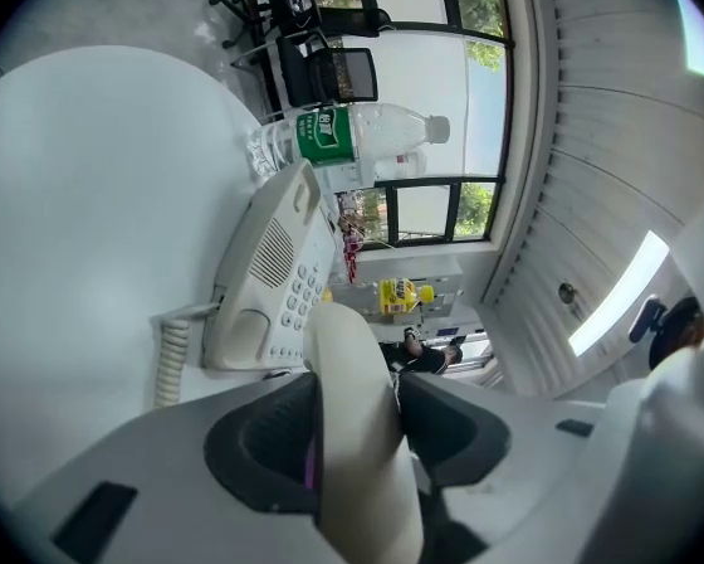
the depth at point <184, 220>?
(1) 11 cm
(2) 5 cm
(1)
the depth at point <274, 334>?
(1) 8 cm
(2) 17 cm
(2)
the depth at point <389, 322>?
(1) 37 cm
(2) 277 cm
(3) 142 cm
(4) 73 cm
(2)
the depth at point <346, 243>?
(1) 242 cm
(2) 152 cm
(1)
